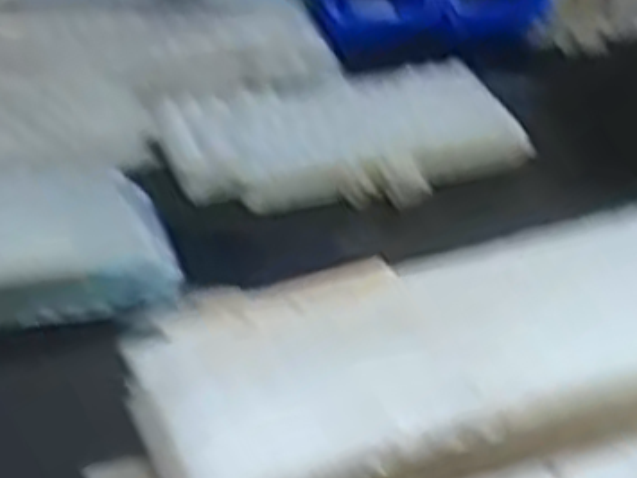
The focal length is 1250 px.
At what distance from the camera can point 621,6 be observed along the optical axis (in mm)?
1300

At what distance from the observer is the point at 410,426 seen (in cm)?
62.4

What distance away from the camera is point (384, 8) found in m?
1.26

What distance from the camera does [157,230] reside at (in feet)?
3.16

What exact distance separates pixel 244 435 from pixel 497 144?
54.5 cm

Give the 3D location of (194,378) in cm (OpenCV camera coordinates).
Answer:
(-6.2, 7.0, 62.6)

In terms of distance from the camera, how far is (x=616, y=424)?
699 mm

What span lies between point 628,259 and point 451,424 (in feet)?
0.69

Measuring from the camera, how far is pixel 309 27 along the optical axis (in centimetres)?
115.2

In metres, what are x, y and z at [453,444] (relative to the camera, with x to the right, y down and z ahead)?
(0.067, 0.103, 0.628)

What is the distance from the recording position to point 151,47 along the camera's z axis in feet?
3.64

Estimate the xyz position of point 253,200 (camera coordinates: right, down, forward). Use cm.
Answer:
(-5.3, -3.2, 102.6)

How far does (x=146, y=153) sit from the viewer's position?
1062 mm

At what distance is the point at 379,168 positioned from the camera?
3.457ft
